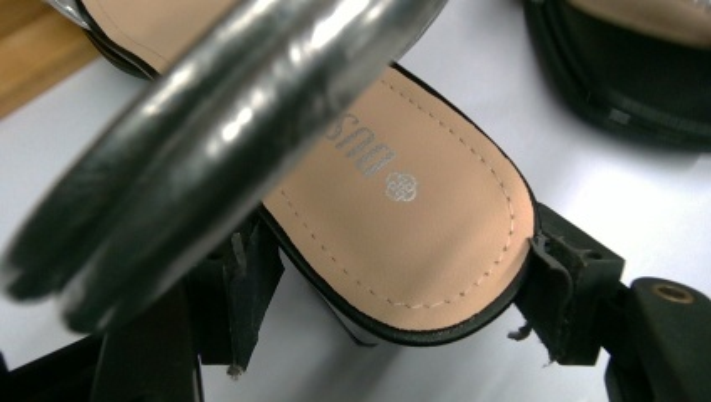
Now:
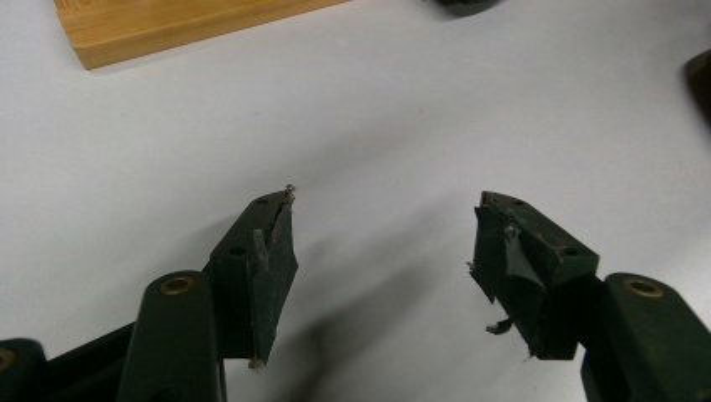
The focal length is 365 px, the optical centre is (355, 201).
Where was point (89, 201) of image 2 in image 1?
out of view
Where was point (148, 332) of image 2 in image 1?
on the gripper
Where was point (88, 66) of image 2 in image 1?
out of view
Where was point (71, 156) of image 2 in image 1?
out of view
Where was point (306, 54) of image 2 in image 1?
[114, 105]
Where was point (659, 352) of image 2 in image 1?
on the gripper
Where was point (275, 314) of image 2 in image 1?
on the gripper
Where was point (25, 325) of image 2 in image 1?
out of view
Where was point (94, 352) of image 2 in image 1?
on the gripper
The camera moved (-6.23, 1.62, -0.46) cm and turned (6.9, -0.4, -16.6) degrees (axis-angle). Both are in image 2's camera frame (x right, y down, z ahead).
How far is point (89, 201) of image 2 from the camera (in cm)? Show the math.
Match in image 1: out of view, so can't triangulate
Depth ≈ 11.6 cm
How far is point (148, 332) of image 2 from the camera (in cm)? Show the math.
Match in image 1: it moves with the camera, so can't triangulate
Depth ≈ 5.4 cm
